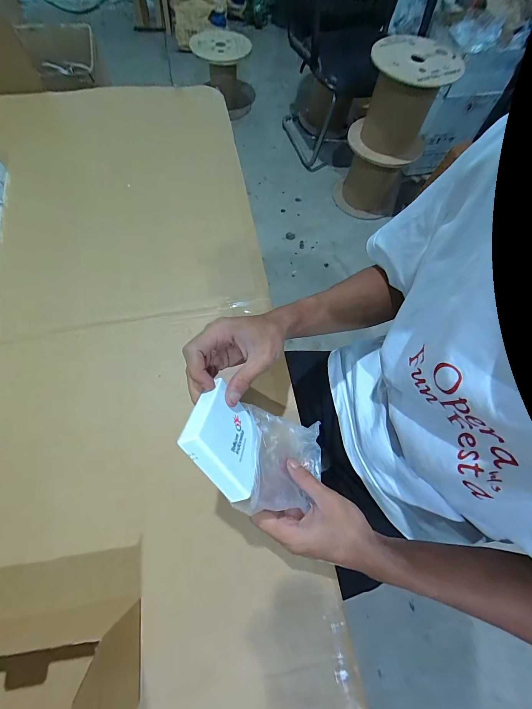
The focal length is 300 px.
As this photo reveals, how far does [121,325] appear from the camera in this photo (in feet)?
1.537

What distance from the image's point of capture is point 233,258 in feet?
1.662

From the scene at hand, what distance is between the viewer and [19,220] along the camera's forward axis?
566 millimetres

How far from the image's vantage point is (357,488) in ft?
1.607

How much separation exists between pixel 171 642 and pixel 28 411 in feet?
1.085

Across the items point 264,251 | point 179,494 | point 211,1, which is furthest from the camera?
point 211,1

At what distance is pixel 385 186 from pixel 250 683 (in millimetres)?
2070

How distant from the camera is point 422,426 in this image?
0.349 meters

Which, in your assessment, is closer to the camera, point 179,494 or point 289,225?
point 179,494

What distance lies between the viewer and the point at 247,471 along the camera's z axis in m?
0.279

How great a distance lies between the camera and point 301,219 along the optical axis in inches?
64.48

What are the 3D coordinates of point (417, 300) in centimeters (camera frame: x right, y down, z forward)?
(16.4, -5.9, 32.3)

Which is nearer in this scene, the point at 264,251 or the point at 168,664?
the point at 168,664

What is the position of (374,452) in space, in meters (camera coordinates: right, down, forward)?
(0.157, 0.142, 0.432)

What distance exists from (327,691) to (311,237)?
63.47 inches

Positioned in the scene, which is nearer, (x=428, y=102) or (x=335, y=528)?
(x=335, y=528)

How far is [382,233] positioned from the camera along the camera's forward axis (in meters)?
0.397

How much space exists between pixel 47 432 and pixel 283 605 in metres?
0.364

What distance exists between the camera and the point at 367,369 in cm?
48.9

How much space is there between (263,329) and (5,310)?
1.486ft

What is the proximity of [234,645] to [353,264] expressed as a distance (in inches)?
59.06

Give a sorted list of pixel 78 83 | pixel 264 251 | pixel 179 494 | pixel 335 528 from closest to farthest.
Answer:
pixel 335 528 → pixel 179 494 → pixel 78 83 → pixel 264 251

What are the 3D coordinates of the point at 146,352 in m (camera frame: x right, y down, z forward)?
(-0.182, -0.003, 0.456)
